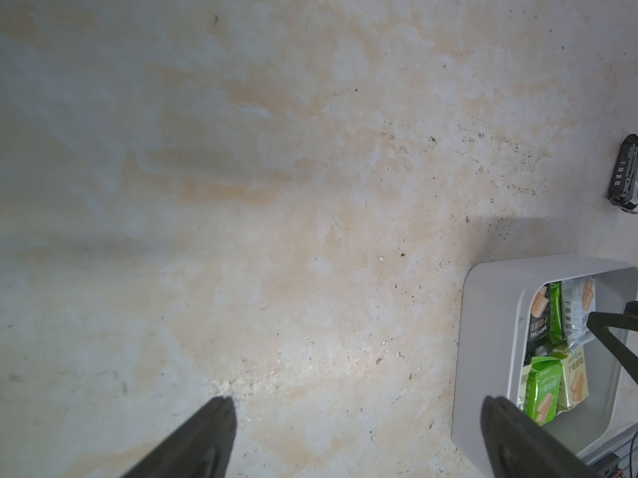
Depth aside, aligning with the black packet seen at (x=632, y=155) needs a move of 33.7 centimeters right and 3.5 centimeters up.
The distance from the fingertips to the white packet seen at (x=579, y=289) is 30.4 centimeters.
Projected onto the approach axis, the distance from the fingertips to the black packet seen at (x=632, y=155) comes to 26.2 centimeters.
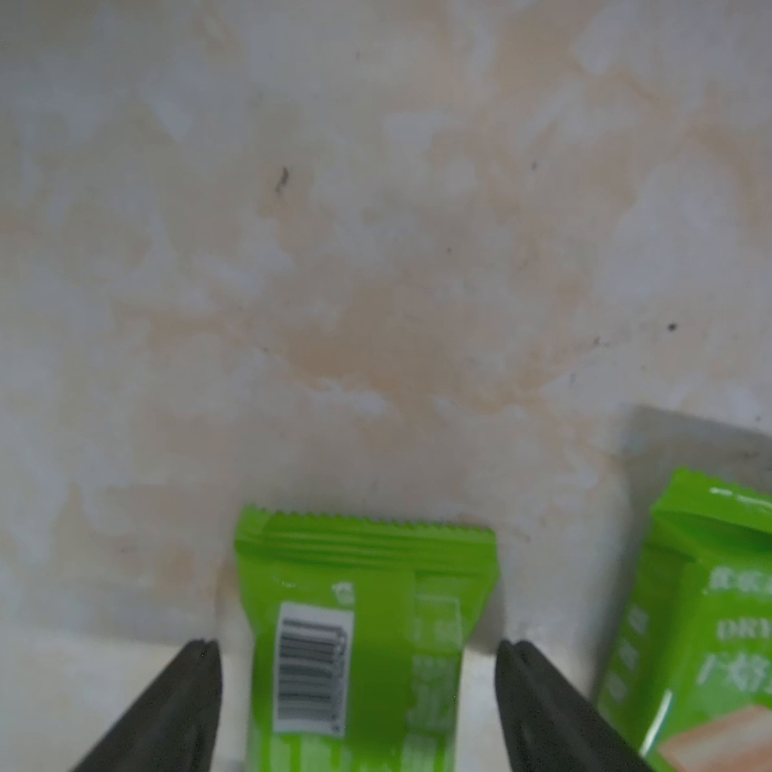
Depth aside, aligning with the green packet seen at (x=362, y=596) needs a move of 0.5 centimeters right and 1.8 centimeters up.
